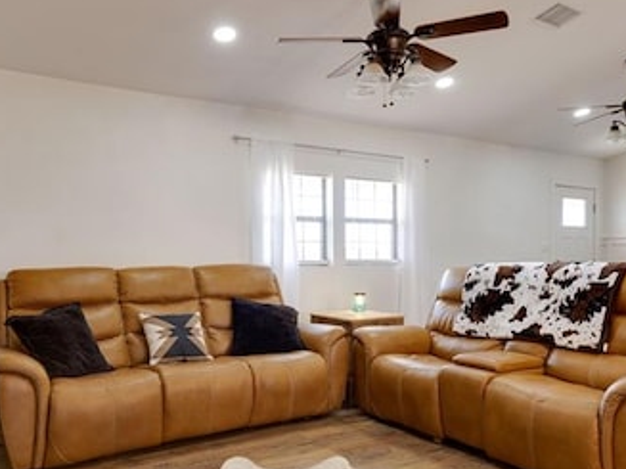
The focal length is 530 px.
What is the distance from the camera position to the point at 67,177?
380 cm

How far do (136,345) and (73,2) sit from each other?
211 centimetres

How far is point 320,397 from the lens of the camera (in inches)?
138

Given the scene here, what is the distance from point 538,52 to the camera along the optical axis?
4.51 metres

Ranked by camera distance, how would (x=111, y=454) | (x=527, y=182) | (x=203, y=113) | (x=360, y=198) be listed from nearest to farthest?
(x=111, y=454) < (x=203, y=113) < (x=360, y=198) < (x=527, y=182)

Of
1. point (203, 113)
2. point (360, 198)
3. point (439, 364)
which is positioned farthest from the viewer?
point (360, 198)

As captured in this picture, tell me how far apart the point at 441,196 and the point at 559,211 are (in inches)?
87.6

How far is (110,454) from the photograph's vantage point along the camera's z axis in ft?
9.22

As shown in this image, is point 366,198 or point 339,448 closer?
point 339,448

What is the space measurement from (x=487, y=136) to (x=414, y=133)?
103 cm

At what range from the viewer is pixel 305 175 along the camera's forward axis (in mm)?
5083

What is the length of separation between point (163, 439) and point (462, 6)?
129 inches

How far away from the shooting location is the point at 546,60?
467cm

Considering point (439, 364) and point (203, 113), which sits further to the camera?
point (203, 113)

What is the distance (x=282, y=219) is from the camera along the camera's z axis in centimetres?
471

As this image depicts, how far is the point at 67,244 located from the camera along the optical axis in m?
3.77

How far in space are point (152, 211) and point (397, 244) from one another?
8.72 feet

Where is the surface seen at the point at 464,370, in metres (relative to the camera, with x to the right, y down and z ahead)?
(0.86, 0.79, 3.05)

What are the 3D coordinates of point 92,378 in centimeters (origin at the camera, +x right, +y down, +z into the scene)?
(-124, 81, 285)

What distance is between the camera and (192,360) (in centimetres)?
336

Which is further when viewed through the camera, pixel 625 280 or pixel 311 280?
pixel 311 280

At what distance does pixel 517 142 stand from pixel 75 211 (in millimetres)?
5180

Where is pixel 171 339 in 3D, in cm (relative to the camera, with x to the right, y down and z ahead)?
(-94, 70, 339)
